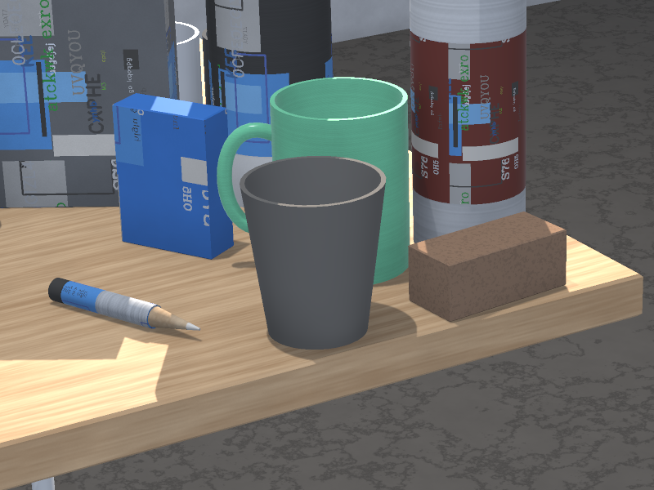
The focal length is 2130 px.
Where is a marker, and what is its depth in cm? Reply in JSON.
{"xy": [114, 305], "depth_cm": 133.7}
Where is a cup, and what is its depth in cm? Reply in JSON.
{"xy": [315, 246], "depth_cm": 125.8}
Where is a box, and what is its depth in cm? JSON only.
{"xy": [171, 175], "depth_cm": 142.4}
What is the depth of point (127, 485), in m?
2.91
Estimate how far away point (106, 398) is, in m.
1.24
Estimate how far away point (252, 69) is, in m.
1.48
